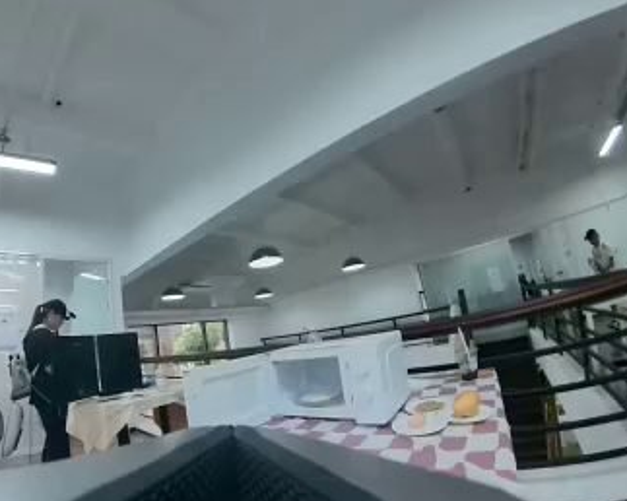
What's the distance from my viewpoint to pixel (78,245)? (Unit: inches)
115.0 in.
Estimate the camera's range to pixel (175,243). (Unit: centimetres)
278.8 cm.
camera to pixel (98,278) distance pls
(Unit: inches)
124.1 in.
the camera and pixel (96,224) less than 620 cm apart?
Yes.
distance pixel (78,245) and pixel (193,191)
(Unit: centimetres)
187.3 cm.
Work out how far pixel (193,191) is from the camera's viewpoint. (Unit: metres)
2.632 m.
